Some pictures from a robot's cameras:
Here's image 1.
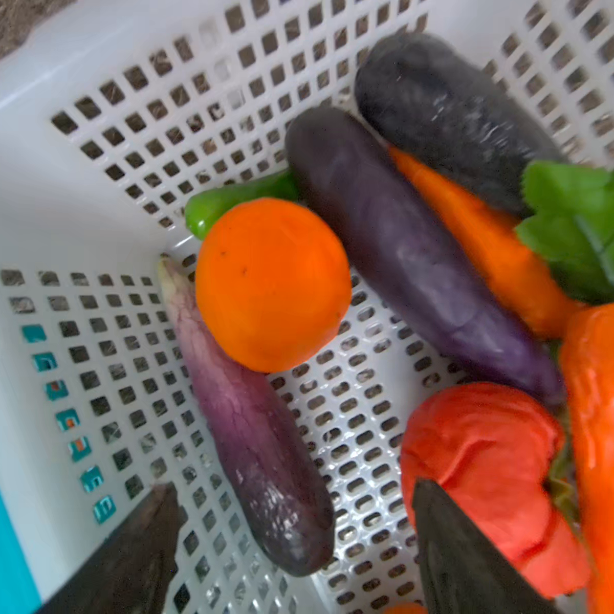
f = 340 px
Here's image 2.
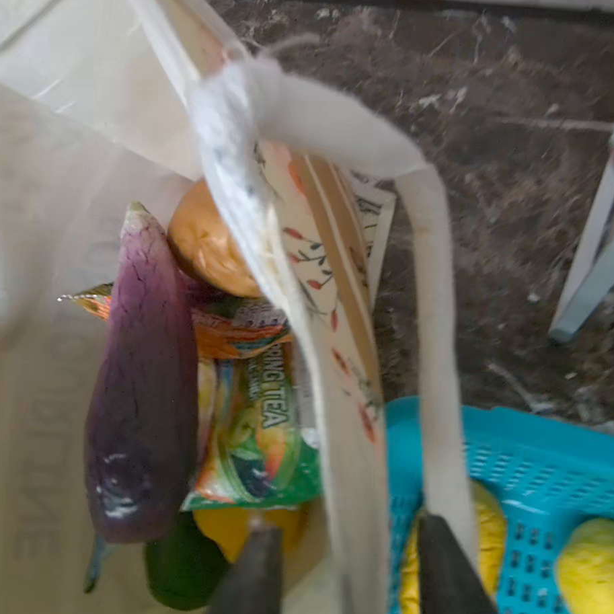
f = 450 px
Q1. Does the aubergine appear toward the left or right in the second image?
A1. left

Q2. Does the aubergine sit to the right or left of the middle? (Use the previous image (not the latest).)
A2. right

